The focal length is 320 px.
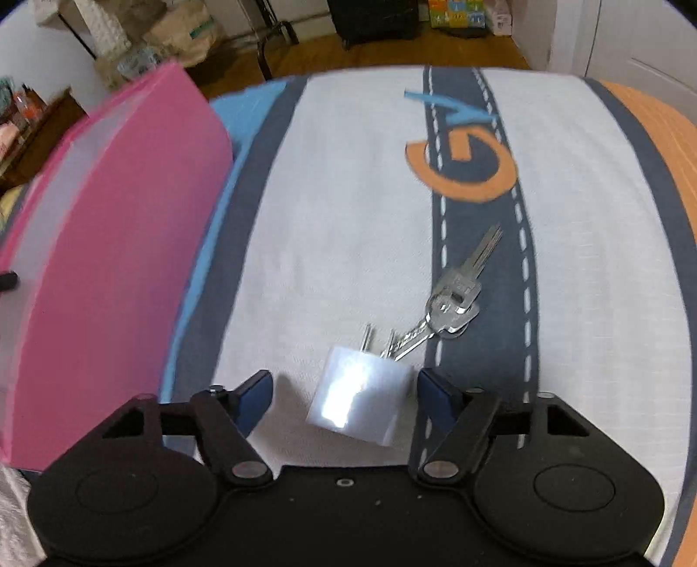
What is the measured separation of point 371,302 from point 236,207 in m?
0.132

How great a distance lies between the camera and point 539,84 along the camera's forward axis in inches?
8.35

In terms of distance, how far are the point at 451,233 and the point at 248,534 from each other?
174 millimetres

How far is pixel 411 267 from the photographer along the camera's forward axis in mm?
175

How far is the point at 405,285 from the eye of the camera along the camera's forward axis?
0.173m

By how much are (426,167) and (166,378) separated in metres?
0.225

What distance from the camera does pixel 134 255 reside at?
0.571 ft

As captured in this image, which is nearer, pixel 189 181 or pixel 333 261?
pixel 333 261

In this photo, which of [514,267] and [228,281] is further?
[228,281]

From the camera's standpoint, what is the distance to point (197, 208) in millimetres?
229

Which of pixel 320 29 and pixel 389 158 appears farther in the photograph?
pixel 320 29

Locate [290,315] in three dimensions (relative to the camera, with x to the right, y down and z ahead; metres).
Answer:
(-0.030, 0.006, 0.184)

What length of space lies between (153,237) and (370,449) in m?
0.188

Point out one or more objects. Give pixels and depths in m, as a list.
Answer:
- bedspread (348, 196): 0.205 m
- pink box (109, 262): 0.155 m
- white plug charger (360, 401): 0.126 m

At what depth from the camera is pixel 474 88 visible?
22.2 cm

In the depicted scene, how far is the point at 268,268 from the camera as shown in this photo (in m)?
0.200

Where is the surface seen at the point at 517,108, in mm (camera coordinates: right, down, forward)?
(142, -160, 201)

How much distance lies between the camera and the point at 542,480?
1.88 inches
